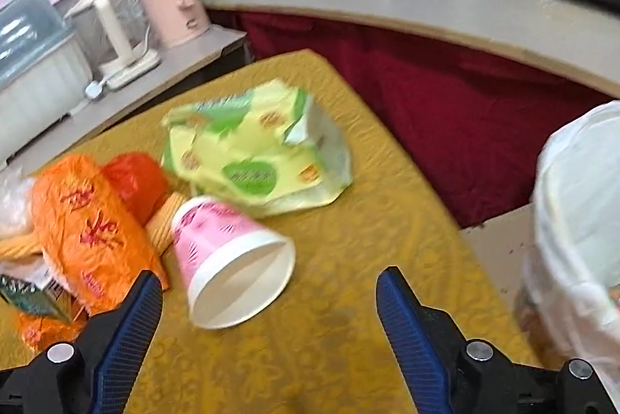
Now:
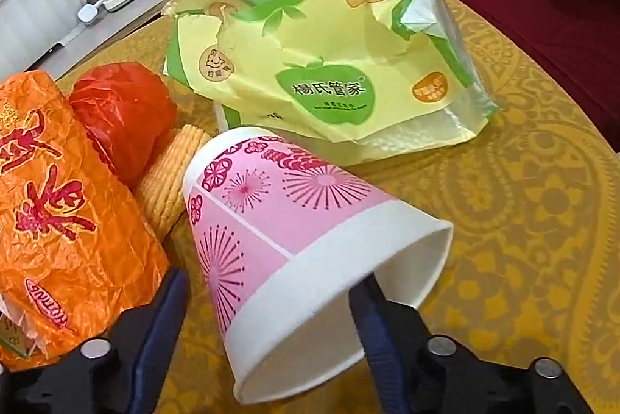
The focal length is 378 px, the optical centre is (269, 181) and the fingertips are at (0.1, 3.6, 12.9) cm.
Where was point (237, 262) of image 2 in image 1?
[194, 256]
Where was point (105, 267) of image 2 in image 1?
[129, 264]
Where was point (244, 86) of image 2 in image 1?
[205, 174]
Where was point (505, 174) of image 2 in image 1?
[351, 221]
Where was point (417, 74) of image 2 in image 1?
[303, 166]
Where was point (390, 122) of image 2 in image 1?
[283, 193]
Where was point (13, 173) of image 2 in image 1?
[78, 213]
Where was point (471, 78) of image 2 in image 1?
[330, 167]
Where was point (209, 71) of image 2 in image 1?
[187, 164]
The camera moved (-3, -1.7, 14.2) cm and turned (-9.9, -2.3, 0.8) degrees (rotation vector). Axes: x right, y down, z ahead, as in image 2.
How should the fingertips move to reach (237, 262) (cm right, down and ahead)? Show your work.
Match in image 1: (194, 256)
Lens distortion: small
With the camera's turn undone = (194, 256) rotated by (9.9, 2.3, -0.8) degrees = (212, 190)
Disparity in y = 190 - 262 = -72 px
Pixels from centre = 190 - 181 = 9 px
Depth = (focal length * move down - pixels from centre * move ahead) / disparity = (378 * (-1.7) - 9 * 14.2) / (-72) = (-642.6 - 127.8) / (-72) = -770.4 / (-72) = 10.7 cm
Right of the camera = (x - centre x) * depth / focal length = (237 - 269) * 10.7 / 378 = -0.9 cm
Down from the camera = (y - centre y) * depth / focal length = (262 - 181) * 10.7 / 378 = 2.3 cm
Offset = (right, down, depth) - fingertips = (-0.9, 2.3, 10.7) - (0.1, 3.6, 12.9) = (-1.0, -1.3, -2.2) cm
If I closed now, would that point be between the fingertips? no
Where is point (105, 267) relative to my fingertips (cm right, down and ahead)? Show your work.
Match in image 1: (129, 264)
Lens distortion: significant, but it mostly cancels in the depth
With the camera's turn undone = (129, 264) rotated by (9.9, 2.3, -0.8) degrees = (150, 198)
Disparity in y = 198 - 267 = -69 px
Pixels from centre = 198 - 181 = 17 px
Depth = (focal length * move down - pixels from centre * move ahead) / disparity = (378 * (-1.7) - 17 * 14.2) / (-69) = (-642.6 - 241.4) / (-69) = -884 / (-69) = 12.8 cm
Right of the camera: about -6.1 cm
Down from the camera: about 3.2 cm
Offset = (right, down, depth) - fingertips = (-6.1, 3.2, 12.8) - (0.1, 3.6, 12.9) = (-6.2, -0.4, -0.1) cm
If I closed now, would that point be between the fingertips? no
